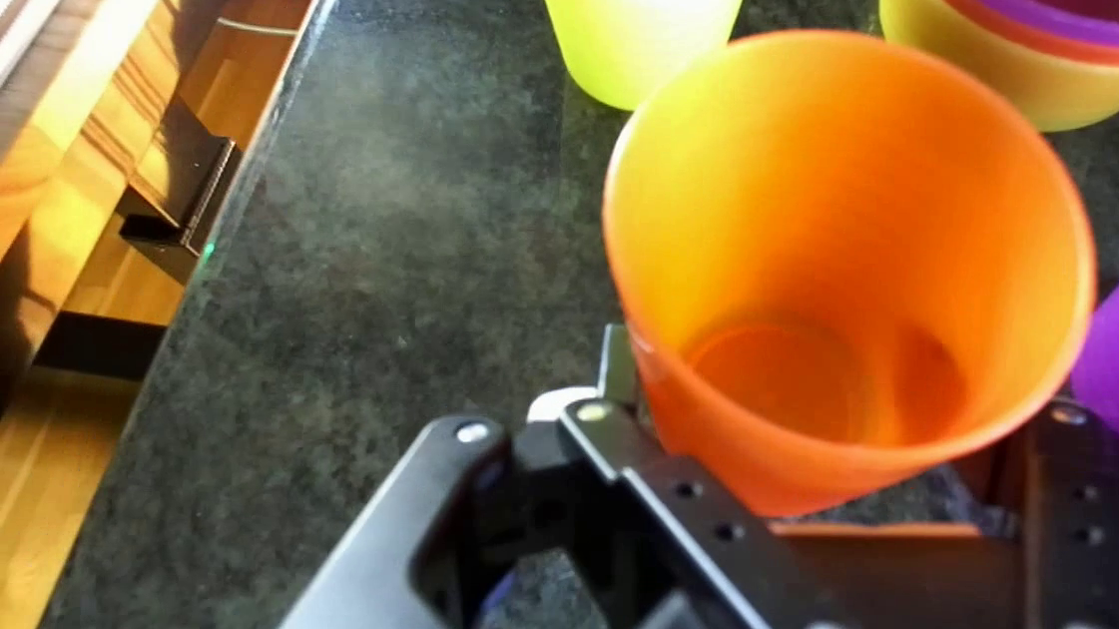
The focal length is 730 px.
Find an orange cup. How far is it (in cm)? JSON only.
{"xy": [849, 234], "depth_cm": 17.0}
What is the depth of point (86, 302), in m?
1.120
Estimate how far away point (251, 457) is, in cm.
20.6
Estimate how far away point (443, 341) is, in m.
0.222
